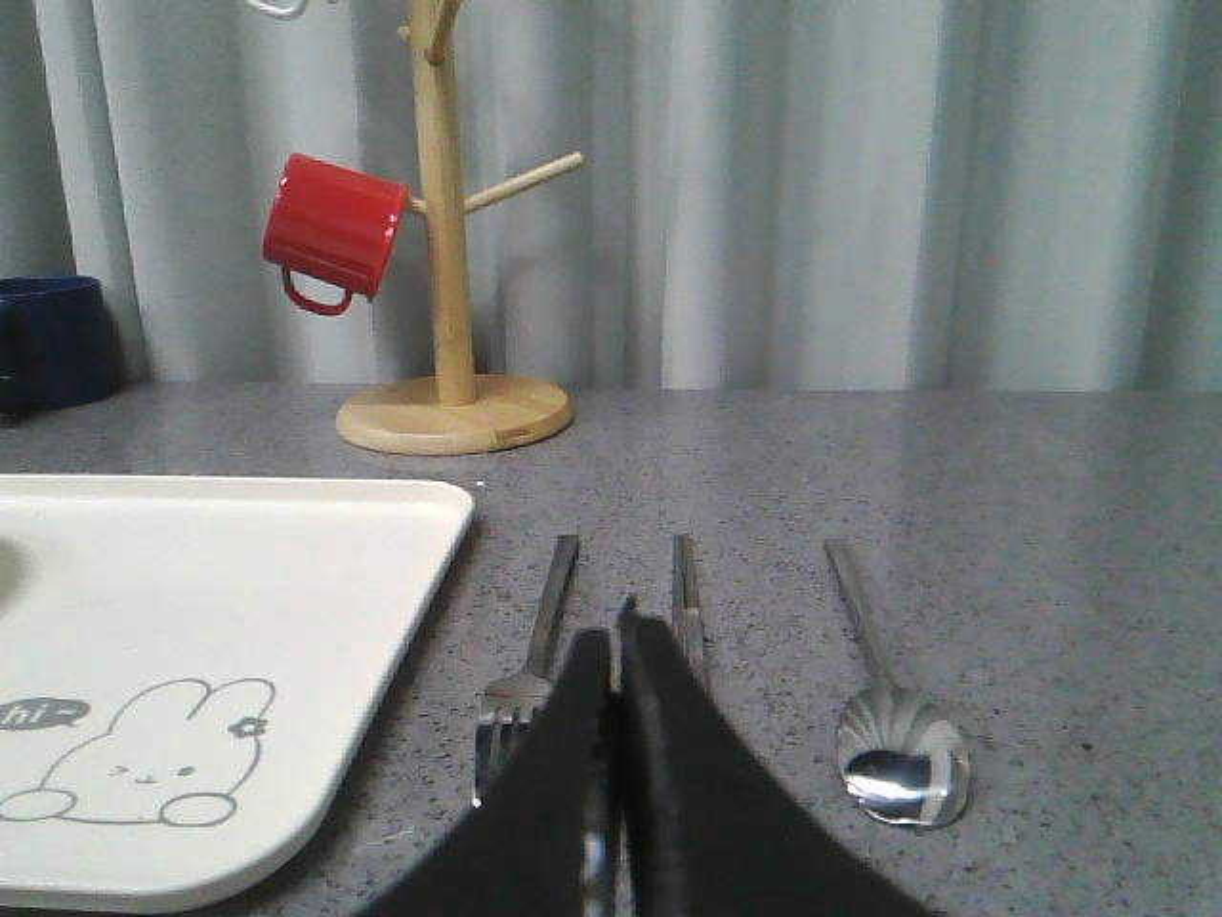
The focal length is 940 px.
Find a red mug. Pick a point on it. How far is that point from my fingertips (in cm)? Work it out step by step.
Where the fingertips would meet: pixel (628, 694), depth ≈ 11.7 cm
Red mug: pixel (333, 220), depth ≈ 52.3 cm
Ahead = object depth - fingertip depth = 52.3 - 11.7 = 40.6 cm
Right of the fingertips ≈ -15.4 cm
Down from the fingertips ≈ -15.1 cm
Straight-line distance = sqrt(ahead^2 + right^2 + down^2) = sqrt(40.6^2 + (-15.4)^2 + (-15.1)^2) = 46.0 cm
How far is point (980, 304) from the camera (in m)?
0.660
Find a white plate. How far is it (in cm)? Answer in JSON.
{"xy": [205, 631], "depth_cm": 35.6}
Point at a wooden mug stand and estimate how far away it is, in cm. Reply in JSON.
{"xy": [451, 411], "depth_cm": 59.0}
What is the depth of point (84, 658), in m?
0.339
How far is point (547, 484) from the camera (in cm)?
50.5
